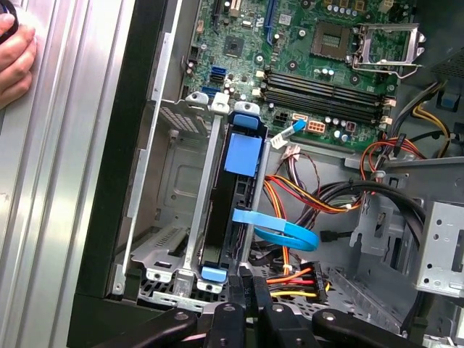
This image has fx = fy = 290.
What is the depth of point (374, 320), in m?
0.225
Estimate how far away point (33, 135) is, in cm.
34.9
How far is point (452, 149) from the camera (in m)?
0.342
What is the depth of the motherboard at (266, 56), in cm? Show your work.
Real size ≈ 24.2 cm
Edges: (192, 45), (398, 77)
Apparent size = √((398 − 192)² + (77 − 45)²) = 208 px
Distance from the camera = focal length × real size / apparent size = 290 × 24.2 / 208 = 33.7 cm
